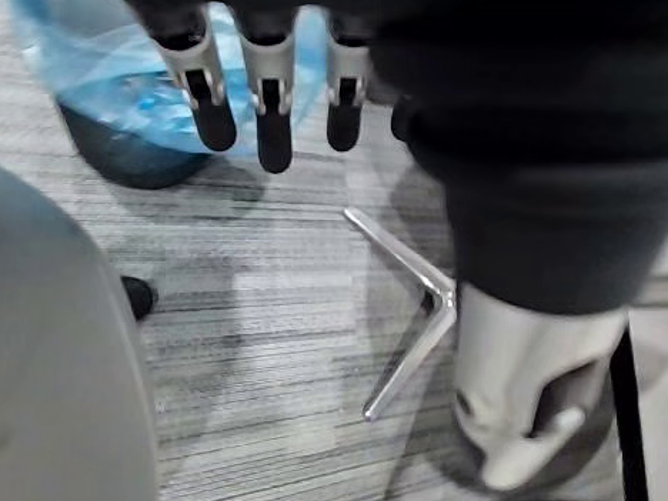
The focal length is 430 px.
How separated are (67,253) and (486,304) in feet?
0.478

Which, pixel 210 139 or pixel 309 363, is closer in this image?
pixel 210 139

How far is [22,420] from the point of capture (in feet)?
0.375

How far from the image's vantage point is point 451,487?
73.7cm

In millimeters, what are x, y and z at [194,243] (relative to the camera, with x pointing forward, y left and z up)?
(582, 190, 11)

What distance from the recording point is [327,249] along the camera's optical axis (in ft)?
2.229

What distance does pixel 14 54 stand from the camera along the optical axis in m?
0.505

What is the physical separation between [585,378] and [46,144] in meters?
0.608

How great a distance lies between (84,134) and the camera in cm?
49.0

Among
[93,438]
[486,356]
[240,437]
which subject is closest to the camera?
[486,356]

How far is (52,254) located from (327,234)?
1.795ft

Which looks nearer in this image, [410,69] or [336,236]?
[410,69]

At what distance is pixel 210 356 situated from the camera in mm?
578

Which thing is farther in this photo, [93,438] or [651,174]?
[93,438]

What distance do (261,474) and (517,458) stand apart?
1.957 feet

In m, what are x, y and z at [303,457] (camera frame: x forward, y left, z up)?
(0.626, 0.044, -0.297)

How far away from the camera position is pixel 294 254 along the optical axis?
65.3 cm

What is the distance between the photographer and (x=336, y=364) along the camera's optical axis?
665mm

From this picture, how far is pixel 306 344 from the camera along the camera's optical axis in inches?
25.41

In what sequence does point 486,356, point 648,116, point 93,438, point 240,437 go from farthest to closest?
point 240,437 → point 93,438 → point 486,356 → point 648,116

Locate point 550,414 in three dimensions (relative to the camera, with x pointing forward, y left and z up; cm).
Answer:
(7.0, -3.4, -2.6)

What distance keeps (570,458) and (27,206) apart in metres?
1.004
